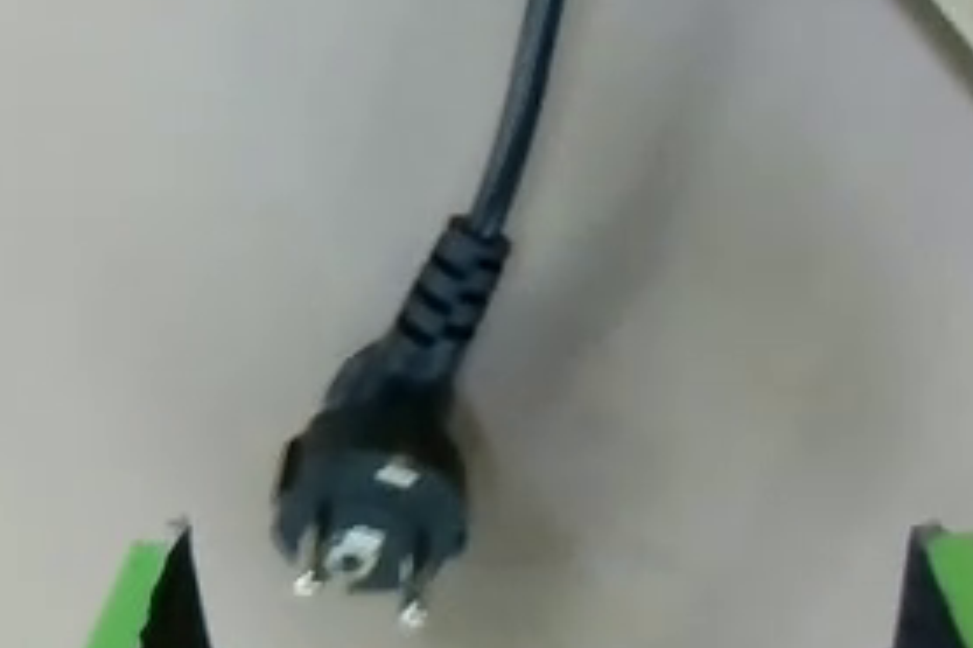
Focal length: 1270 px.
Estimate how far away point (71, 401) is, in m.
0.25
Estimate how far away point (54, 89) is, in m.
0.25
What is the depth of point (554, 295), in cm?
24.4
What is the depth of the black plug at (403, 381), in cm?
22.8
